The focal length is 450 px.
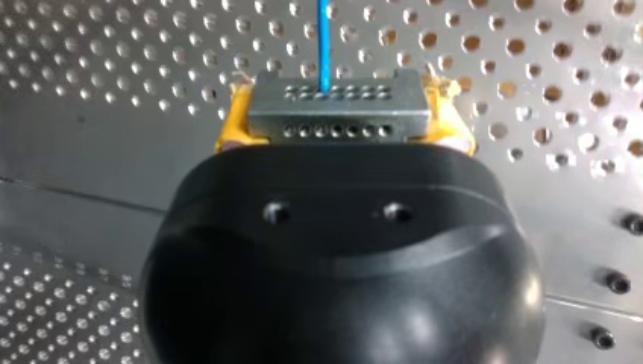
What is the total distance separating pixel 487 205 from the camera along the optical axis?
8.0 centimetres

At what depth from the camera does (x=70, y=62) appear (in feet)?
0.954

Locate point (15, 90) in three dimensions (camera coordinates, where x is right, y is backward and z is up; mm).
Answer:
(-208, -310, 65)

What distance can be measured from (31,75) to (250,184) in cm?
29.3

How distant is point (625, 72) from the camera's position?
0.658 ft

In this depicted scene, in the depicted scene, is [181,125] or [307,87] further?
[181,125]

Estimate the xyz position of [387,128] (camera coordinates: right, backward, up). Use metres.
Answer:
(0.018, -0.120, 0.015)

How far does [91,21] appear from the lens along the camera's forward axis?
0.279 m

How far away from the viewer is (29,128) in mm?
313

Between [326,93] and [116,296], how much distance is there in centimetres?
26.6

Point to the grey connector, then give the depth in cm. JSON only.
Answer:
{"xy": [338, 106], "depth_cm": 12.0}

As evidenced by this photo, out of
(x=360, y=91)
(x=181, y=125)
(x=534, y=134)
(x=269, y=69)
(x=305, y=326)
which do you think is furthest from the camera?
(x=181, y=125)

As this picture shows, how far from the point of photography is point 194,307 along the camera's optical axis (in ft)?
0.238

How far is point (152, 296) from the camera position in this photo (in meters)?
0.079

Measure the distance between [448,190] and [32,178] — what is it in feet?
1.088

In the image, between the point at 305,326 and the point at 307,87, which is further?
the point at 307,87

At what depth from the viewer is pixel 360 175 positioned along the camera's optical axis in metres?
0.084

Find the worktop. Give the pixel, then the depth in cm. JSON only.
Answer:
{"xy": [531, 61], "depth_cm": 21.1}

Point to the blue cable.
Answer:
(326, 35)

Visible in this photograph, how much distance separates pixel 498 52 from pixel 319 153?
16.0 cm
